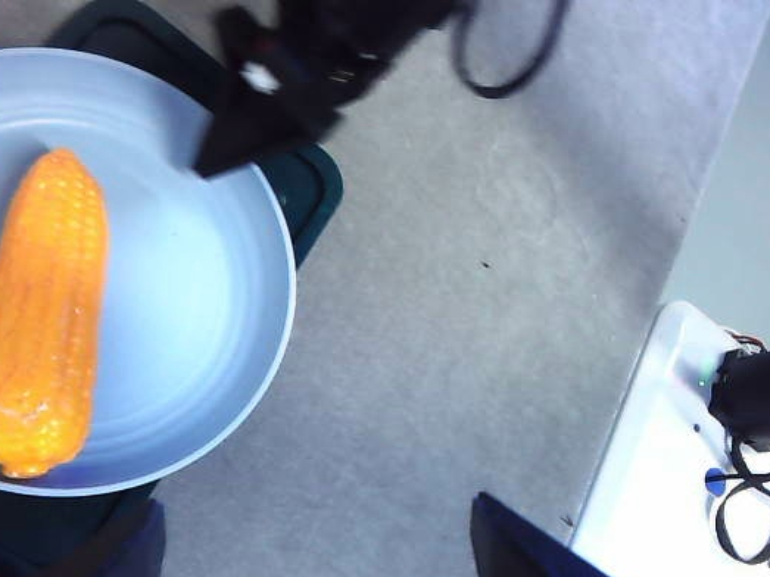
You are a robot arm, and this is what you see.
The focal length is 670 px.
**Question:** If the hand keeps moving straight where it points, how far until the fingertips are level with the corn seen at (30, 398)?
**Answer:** To be level with the corn seen at (30, 398), the gripper must still advance 12.6 cm.

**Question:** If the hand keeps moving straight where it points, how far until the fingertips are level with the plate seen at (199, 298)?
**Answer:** To be level with the plate seen at (199, 298), the gripper must still advance 22.6 cm.

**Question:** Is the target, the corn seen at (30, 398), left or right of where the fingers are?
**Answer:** To bring the tool in line with the corn seen at (30, 398), nudge it left.

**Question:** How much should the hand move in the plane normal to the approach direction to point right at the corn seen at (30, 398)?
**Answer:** The in-plane displacement from the gripper axis to the corn seen at (30, 398) amounts to 11.0 cm to the left and 3.3 cm down.

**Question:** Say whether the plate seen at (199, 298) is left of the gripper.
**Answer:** Yes.

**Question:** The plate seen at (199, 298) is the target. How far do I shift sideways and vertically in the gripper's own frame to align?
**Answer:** The in-plane displacement from the gripper axis to the plate seen at (199, 298) amounts to 6.3 cm to the left and 2.2 cm down.

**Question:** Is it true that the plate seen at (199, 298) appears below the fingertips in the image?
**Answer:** No.

